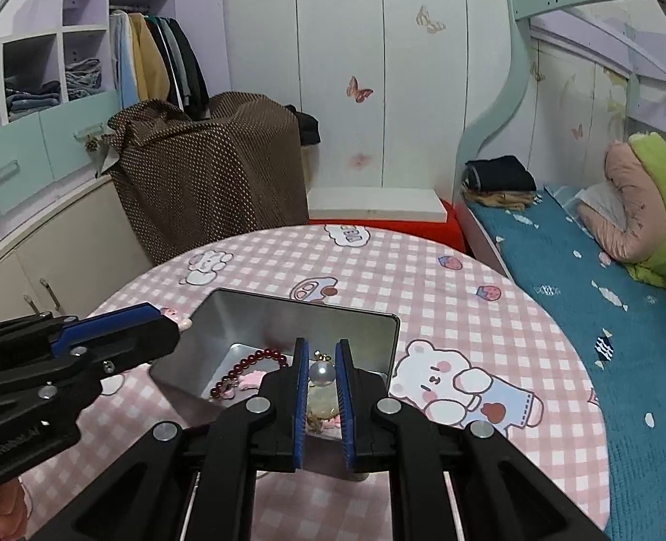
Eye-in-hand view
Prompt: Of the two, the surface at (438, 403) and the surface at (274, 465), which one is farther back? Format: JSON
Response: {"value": "surface at (438, 403)"}

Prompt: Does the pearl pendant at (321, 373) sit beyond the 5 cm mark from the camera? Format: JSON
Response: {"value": true}

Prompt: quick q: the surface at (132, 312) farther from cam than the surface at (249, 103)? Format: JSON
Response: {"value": false}

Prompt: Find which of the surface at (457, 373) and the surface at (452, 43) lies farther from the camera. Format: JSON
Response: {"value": "surface at (452, 43)"}

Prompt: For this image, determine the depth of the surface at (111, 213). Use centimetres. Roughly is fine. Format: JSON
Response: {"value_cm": 76}

